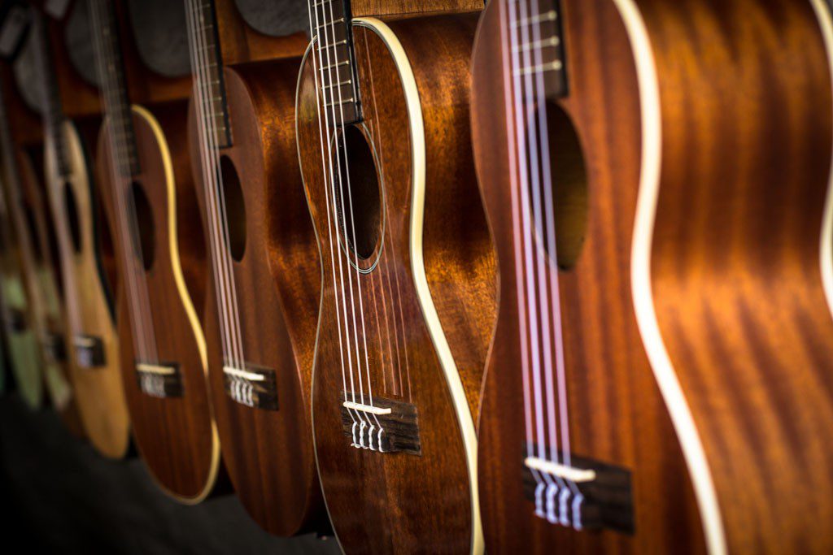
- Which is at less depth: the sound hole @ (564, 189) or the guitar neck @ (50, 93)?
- the sound hole
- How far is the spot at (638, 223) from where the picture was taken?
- roughly 0.483 m
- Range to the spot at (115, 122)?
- roughly 0.829 m
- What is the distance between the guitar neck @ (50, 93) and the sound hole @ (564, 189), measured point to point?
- roughly 0.518 m
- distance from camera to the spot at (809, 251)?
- roughly 0.497 m
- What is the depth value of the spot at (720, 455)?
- roughly 0.475 m
